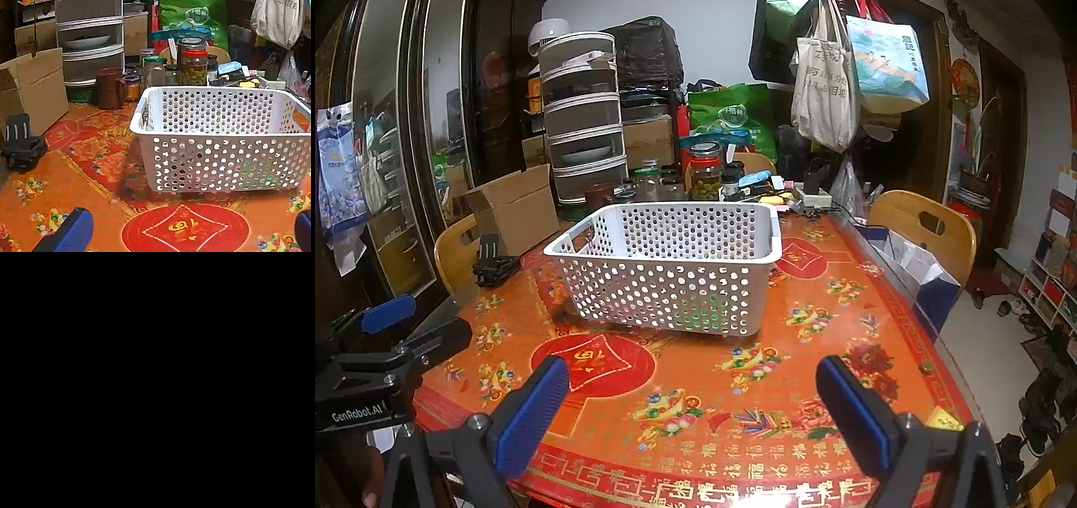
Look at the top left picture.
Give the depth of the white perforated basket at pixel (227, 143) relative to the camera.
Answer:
30.3 cm.
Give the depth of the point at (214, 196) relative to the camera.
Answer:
36.7 cm.
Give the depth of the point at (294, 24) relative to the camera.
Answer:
83.5 cm.
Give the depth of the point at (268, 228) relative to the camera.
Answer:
29.3 cm.
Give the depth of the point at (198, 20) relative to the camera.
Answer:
118.7 cm.
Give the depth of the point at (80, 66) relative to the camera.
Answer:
73.8 cm.
